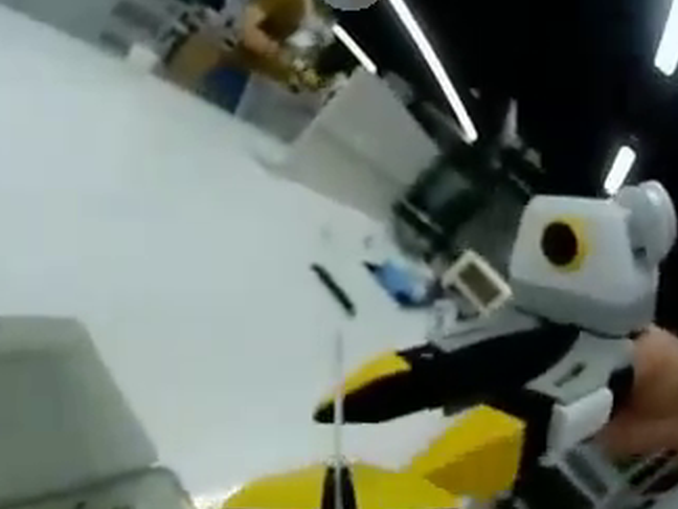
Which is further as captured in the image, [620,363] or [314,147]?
[314,147]

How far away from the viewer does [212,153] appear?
0.891m

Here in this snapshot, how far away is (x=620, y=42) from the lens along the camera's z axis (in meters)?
2.527

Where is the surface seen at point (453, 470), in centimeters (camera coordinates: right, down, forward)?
(4.0, 7.4, 13.6)

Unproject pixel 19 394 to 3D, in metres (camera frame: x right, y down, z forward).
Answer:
(-0.181, 0.078, 0.195)

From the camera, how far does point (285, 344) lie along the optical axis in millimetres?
506

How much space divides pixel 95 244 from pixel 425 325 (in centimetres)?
79.1

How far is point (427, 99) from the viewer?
5115mm

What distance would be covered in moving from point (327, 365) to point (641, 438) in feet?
1.284

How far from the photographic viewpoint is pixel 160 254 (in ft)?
1.507

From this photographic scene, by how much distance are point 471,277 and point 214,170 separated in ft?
2.655

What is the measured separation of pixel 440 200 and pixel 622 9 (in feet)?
6.643

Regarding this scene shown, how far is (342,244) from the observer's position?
1.059 meters

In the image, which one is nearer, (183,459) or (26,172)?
(183,459)

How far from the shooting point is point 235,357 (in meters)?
0.421

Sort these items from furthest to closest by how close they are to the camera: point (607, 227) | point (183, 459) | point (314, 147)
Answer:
point (314, 147)
point (183, 459)
point (607, 227)

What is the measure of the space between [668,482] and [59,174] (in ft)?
9.713

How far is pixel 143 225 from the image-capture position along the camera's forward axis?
479mm

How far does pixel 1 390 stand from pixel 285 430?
10.09 inches

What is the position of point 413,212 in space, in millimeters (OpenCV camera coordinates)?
(353, -200, 2091)

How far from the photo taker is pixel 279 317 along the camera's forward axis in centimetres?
55.0

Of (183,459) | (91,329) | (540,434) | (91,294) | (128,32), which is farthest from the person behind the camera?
(128,32)

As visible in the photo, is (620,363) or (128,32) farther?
(128,32)
